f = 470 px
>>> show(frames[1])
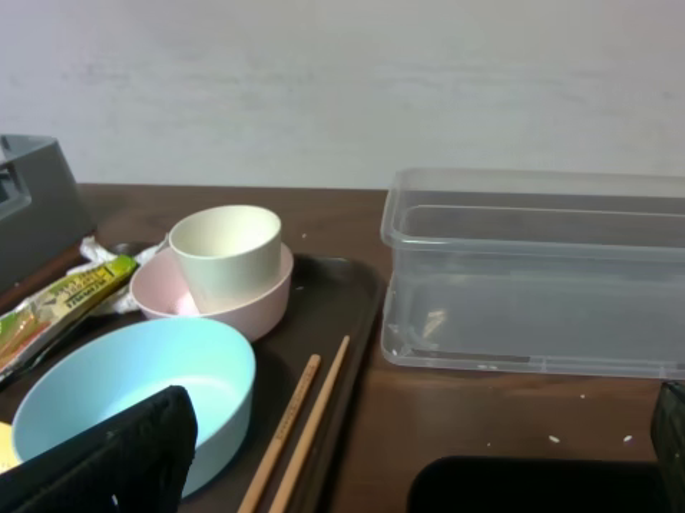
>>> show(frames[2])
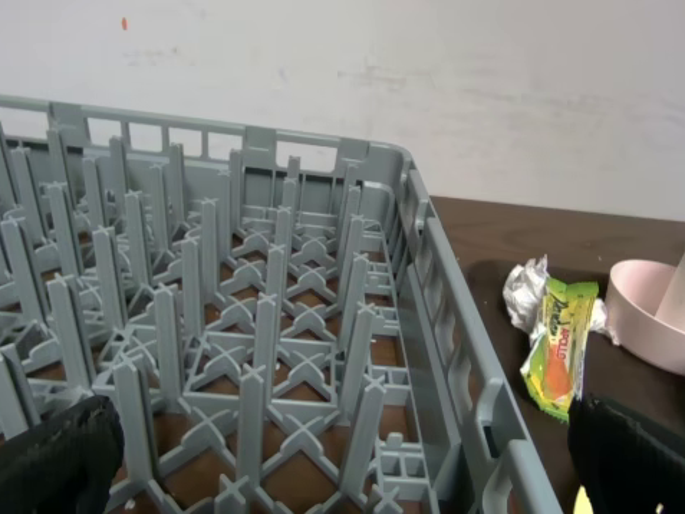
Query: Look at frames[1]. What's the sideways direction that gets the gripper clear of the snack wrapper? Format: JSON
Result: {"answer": "right"}
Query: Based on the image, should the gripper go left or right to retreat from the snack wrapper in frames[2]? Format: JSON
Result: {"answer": "left"}
